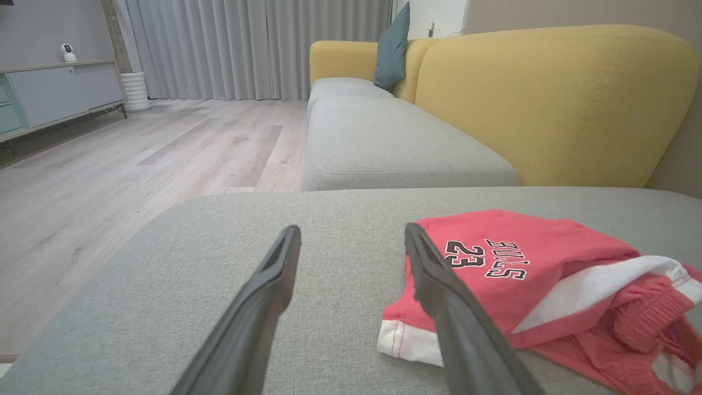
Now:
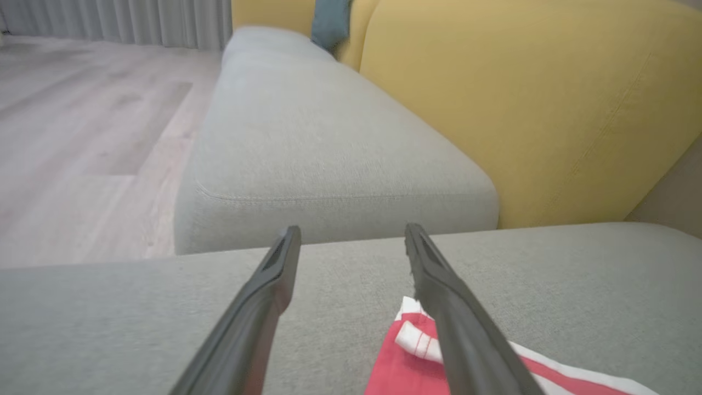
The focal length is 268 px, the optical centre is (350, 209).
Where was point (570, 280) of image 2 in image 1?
[532, 196]
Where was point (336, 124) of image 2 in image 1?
[396, 135]
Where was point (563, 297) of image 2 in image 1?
[522, 200]
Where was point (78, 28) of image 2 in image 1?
[196, 92]
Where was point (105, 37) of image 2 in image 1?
[215, 97]
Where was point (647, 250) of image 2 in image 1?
[614, 193]
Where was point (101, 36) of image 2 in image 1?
[212, 96]
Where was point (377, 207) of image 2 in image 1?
[423, 179]
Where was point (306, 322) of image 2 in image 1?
[385, 199]
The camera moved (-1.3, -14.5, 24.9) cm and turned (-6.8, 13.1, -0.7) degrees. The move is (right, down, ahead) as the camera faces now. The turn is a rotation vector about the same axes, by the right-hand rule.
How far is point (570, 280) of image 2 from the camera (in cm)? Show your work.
In image 1: (532, 196)
Lens distortion: small
Corrected for the turn = (532, 196) rotated by (6.8, -13.1, 0.7) degrees = (455, 169)
Disparity in x = 455 − 570 = -115 px
Pixels from centre = 455 − 350 = 105 px
Depth = (focal length × move right − pixels from centre × move ahead) / disparity = (268 × (-1.3) − 105 × 24.9) / (-115) = (-348.4 − 2614.5) / (-115) = -2962.9 / (-115) = 25.8 cm
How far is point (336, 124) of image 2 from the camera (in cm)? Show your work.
In image 1: (396, 135)
Lens distortion: small
Corrected for the turn = (396, 135) rotated by (6.8, -13.1, 0.7) degrees = (336, 101)
Disparity in y = 101 − 124 = -23 px
Pixels from centre = 101 − 209 = -108 px
Depth = (focal length × move down − pixels from centre × move ahead) / disparity = (268 × (-14.5) − (-108) × 24.9) / (-23) = (-3886 − (-2689.2)) / (-23) = -1196.8 / (-23) = 52.0 cm
